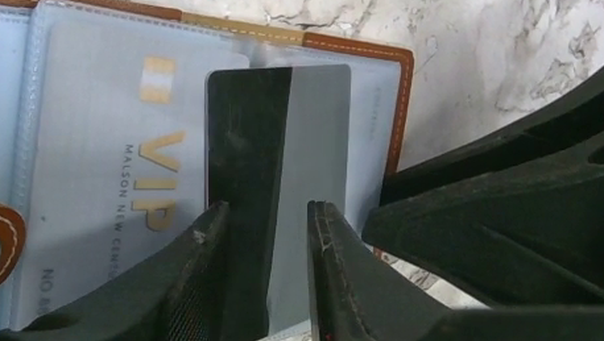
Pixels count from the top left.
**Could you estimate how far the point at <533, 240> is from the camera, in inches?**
Somewhere near 6.8 inches.

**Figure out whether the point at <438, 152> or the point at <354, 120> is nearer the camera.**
The point at <354, 120> is in front.

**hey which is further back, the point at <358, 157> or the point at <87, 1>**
The point at <358, 157>, it's more distant.

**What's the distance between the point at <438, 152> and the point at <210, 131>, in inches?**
Somewhere around 4.8 inches.

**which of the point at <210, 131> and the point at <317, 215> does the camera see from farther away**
The point at <210, 131> sits farther back.

